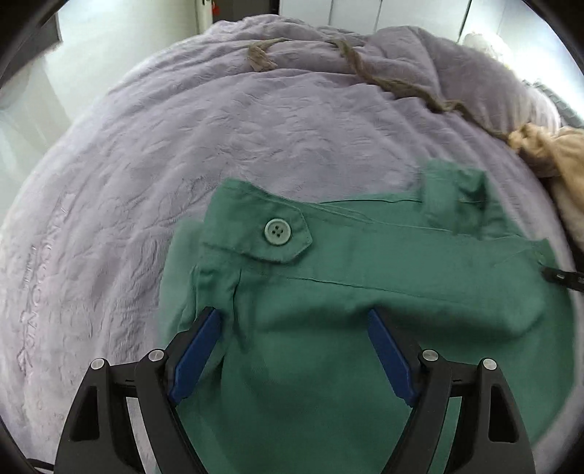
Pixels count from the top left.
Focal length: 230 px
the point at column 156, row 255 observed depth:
152 millimeters
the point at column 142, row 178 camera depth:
184 millimeters
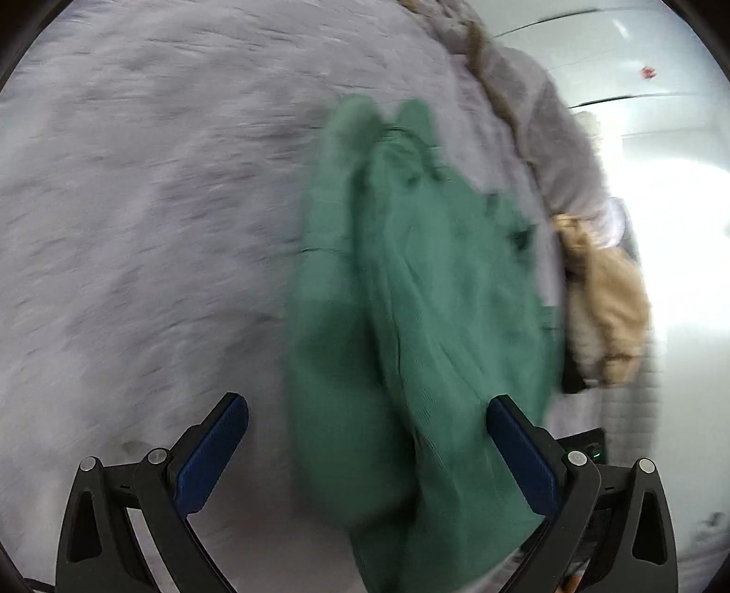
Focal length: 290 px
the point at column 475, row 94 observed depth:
362 millimeters
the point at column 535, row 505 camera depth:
58 millimeters
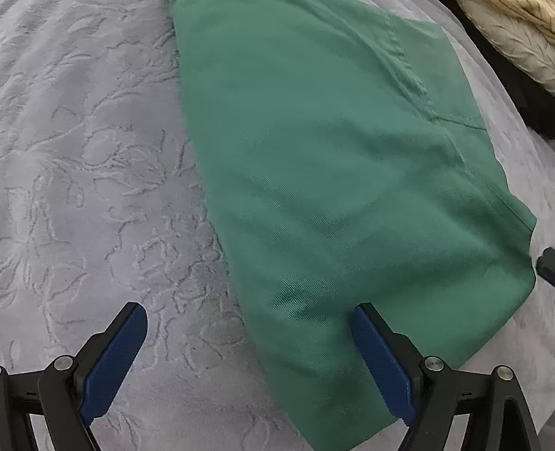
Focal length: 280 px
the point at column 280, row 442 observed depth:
133 millimeters
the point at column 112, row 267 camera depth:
138 millimeters
